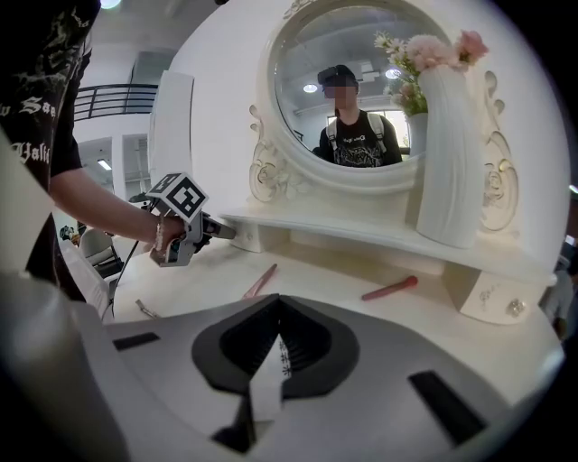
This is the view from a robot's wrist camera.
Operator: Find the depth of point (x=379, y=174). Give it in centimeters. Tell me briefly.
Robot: From where the picture was taken, point (x=379, y=174) is about 20.5 cm away.
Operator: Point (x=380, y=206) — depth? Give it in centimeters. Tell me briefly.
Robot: Point (x=380, y=206) lies at roughly 23.1 cm from the camera.
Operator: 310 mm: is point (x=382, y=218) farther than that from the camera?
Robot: no
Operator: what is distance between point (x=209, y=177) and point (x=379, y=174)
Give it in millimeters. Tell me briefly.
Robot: The real-world distance between point (x=209, y=177) and point (x=379, y=174) is approximately 734 mm.
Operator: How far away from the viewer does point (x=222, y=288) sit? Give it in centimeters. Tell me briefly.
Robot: Point (x=222, y=288) is at a depth of 20.3 cm.
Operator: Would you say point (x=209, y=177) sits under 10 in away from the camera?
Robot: no
